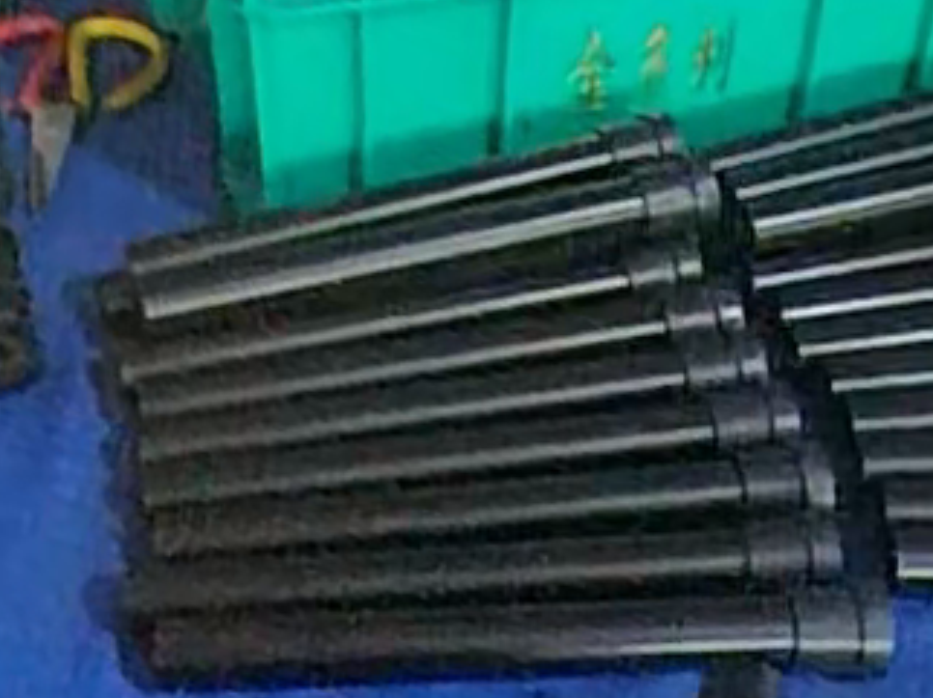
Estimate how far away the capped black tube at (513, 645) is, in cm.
56.6
